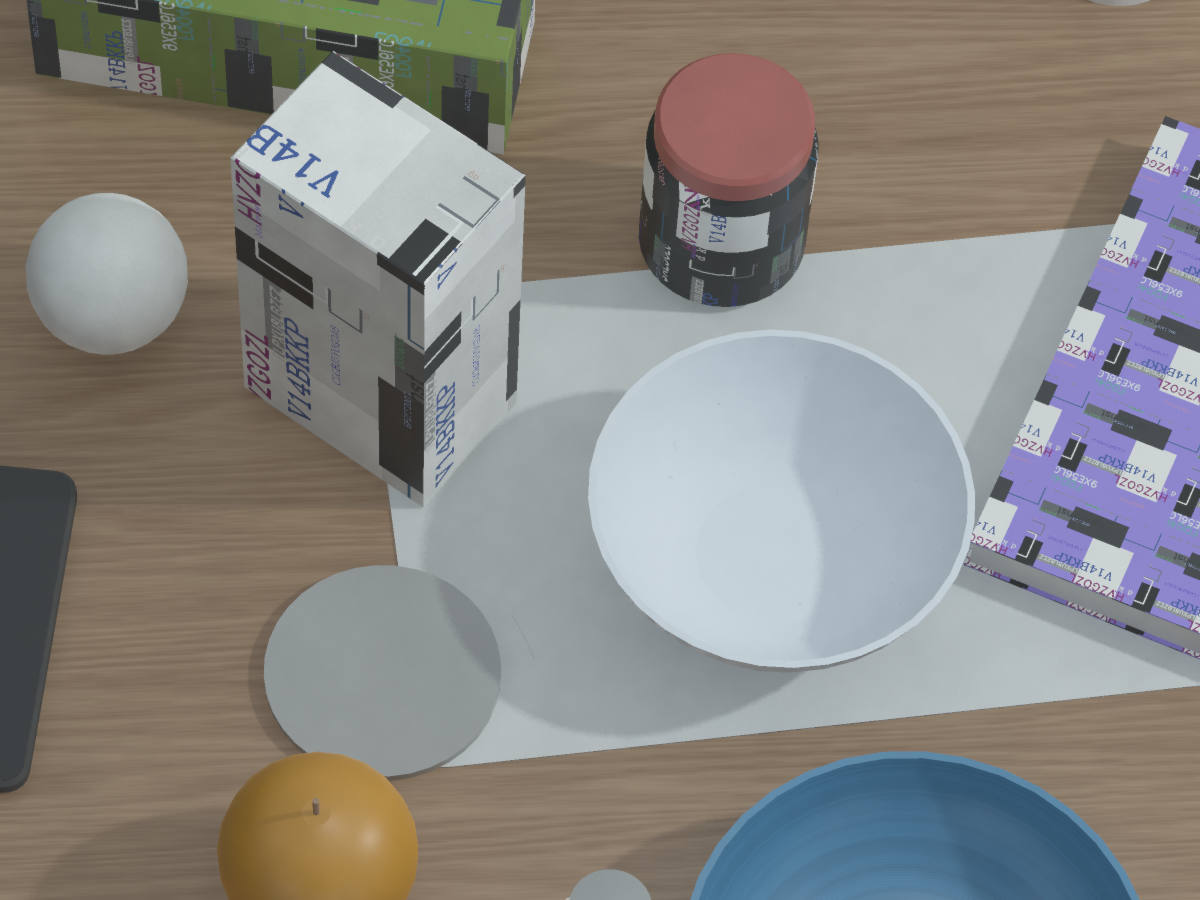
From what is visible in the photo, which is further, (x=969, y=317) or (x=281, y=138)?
(x=969, y=317)

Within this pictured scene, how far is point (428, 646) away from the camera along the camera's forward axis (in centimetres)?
182.8

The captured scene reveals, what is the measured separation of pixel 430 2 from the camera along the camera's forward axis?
1.91 metres

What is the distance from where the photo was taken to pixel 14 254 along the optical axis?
1920mm

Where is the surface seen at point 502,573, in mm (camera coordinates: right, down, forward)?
(-40, 50, 1851)

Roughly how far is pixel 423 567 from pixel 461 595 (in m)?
0.02

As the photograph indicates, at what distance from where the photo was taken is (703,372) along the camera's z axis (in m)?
1.85

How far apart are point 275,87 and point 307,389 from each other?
0.521 feet

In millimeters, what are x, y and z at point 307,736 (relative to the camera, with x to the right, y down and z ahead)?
(-116, 114, 1806)

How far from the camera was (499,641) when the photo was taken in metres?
1.83

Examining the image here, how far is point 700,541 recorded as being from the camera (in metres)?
1.86

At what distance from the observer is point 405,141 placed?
1.75 m

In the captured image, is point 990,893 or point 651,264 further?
point 651,264

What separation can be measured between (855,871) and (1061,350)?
0.824 feet

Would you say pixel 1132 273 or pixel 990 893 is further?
pixel 1132 273

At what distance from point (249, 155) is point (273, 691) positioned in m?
0.22

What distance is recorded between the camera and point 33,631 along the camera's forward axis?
1821mm
